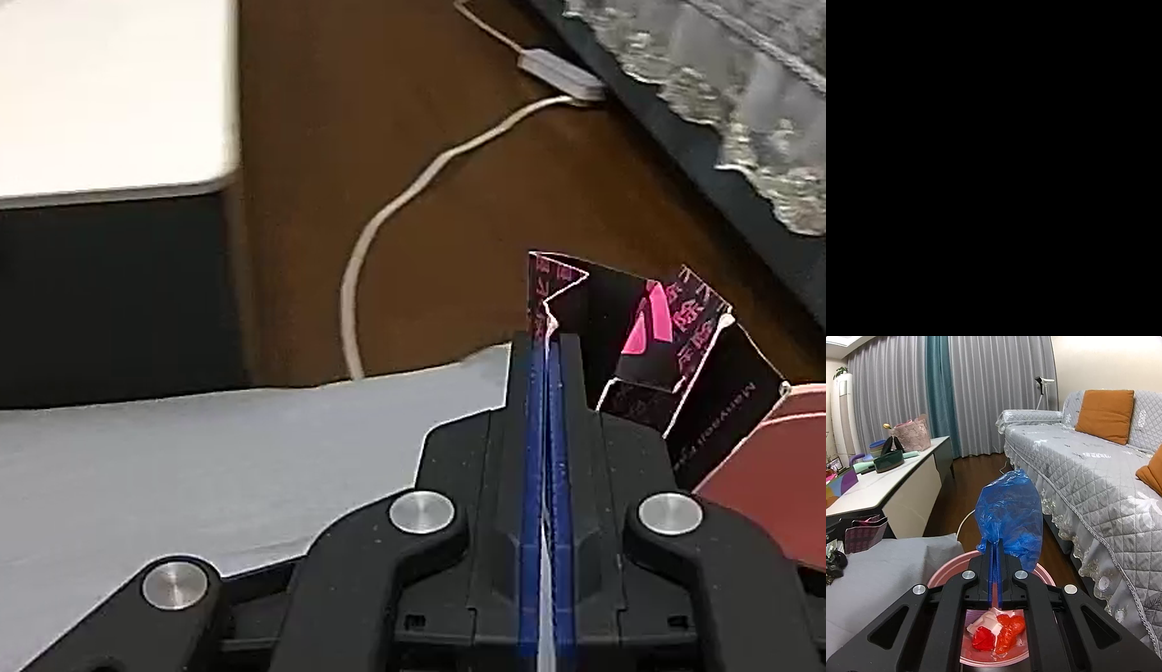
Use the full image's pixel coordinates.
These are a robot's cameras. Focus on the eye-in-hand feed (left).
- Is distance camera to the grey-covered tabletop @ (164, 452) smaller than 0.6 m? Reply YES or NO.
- YES.
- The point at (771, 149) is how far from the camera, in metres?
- 0.704 m.
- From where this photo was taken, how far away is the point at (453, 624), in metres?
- 0.074 m.
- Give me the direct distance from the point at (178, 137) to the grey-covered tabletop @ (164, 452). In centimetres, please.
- 11.5 cm.
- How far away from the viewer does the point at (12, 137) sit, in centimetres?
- 25.9 cm.
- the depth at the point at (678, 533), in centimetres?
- 7.5 cm.
